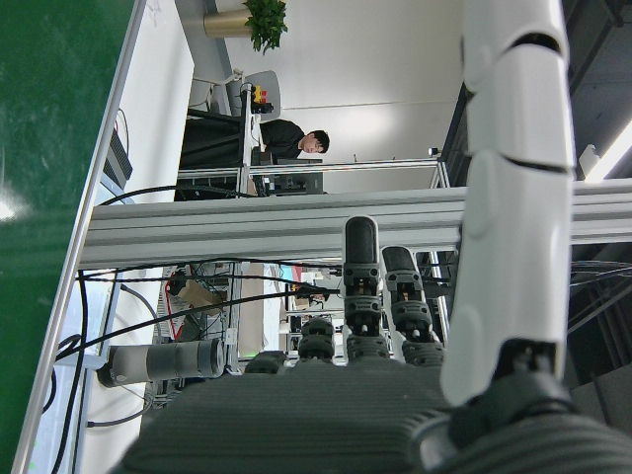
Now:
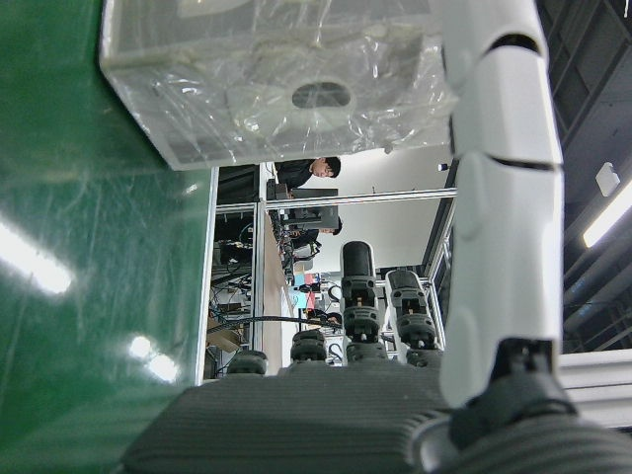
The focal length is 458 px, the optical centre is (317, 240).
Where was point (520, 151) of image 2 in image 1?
moved
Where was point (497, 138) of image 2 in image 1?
moved
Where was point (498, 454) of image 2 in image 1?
on the gripper
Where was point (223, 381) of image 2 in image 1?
on the gripper
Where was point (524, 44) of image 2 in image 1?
on the gripper
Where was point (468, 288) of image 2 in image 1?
on the gripper
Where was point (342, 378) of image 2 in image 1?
on the gripper
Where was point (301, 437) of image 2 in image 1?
on the gripper
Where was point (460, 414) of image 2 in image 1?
on the gripper
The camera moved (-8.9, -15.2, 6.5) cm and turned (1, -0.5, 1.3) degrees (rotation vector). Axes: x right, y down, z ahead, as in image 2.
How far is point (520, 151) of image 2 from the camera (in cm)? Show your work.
Same point in image 1: it moved, so can't triangulate
Depth ≈ 8.2 cm
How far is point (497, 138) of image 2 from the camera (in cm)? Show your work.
Same point in image 1: it moved, so can't triangulate
Depth ≈ 8.4 cm
